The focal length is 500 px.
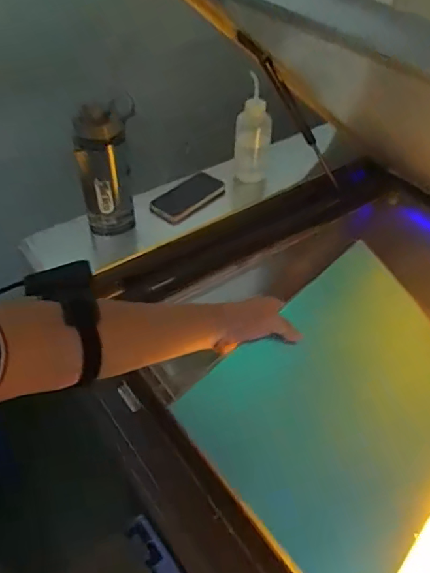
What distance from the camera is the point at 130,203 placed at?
994 mm

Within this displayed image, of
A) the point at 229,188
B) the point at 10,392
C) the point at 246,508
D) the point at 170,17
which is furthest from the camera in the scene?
the point at 229,188

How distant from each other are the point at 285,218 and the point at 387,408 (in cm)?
52.2

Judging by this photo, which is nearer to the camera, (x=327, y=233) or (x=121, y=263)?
(x=121, y=263)

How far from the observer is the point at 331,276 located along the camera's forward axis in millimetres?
664

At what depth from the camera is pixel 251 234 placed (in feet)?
3.454

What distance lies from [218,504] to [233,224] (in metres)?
0.573

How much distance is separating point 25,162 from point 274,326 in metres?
0.569

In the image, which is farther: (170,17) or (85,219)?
(85,219)

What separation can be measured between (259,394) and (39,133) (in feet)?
1.877

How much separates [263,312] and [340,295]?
0.107 m

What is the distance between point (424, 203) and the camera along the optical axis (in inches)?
42.19

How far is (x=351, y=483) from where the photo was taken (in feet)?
2.134

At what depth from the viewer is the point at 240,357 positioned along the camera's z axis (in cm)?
64.5

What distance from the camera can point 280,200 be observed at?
3.516 feet

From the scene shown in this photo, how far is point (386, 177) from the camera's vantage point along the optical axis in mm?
1094

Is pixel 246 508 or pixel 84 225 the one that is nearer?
pixel 246 508

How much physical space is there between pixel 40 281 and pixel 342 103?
807 millimetres

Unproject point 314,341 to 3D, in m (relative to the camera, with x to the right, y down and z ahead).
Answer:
(0.129, 0.072, 0.652)

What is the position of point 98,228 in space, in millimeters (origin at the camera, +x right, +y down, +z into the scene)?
(-218, -110, 928)

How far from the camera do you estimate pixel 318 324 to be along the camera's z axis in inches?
25.63

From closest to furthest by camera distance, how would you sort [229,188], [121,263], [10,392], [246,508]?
[10,392] < [246,508] < [121,263] < [229,188]

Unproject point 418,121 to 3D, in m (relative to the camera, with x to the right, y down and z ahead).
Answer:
(0.413, -0.336, 1.004)
